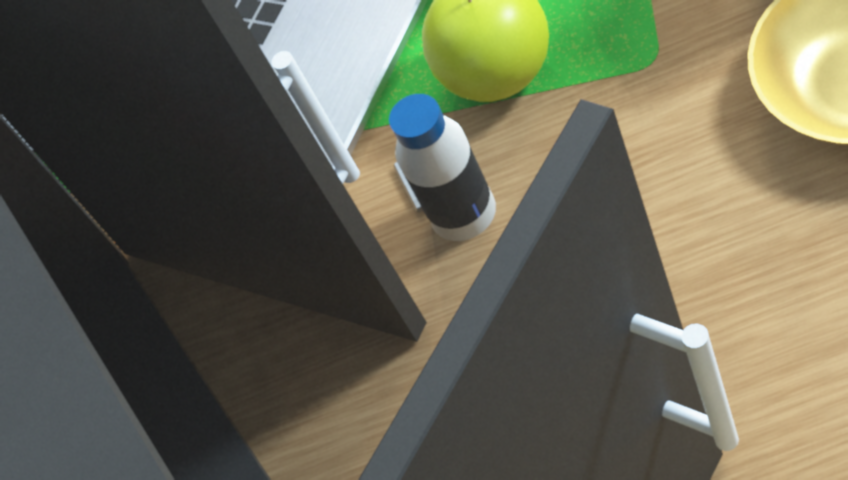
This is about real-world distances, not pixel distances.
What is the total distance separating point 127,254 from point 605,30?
0.348m

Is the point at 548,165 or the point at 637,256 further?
the point at 637,256

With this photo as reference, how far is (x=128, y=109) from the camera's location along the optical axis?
2.657 ft

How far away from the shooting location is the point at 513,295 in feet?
1.814

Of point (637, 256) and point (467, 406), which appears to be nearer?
point (467, 406)

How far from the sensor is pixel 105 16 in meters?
0.723

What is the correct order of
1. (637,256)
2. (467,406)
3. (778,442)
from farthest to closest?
(778,442) → (637,256) → (467,406)

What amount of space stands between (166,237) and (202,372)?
3.43 inches

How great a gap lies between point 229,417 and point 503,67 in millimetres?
273

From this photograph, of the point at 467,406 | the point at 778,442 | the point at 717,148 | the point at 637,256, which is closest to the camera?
the point at 467,406

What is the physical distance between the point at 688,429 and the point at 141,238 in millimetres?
389

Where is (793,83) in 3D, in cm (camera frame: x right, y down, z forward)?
(22.5, -9.5, 94.6)

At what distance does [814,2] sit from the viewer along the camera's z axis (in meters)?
0.956

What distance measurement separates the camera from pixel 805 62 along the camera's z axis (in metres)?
0.954

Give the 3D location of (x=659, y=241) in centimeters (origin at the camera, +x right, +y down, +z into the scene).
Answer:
(14.0, 0.1, 92.5)

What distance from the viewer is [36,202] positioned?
3.118 feet

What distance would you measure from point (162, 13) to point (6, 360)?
18.3cm

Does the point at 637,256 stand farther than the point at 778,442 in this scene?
No

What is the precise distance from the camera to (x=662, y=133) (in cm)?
96.4

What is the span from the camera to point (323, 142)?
2.751 ft

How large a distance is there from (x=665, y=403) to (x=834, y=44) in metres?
0.328

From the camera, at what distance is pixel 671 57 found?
39.02 inches

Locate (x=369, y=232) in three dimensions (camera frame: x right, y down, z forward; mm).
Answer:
(-30, -4, 849)
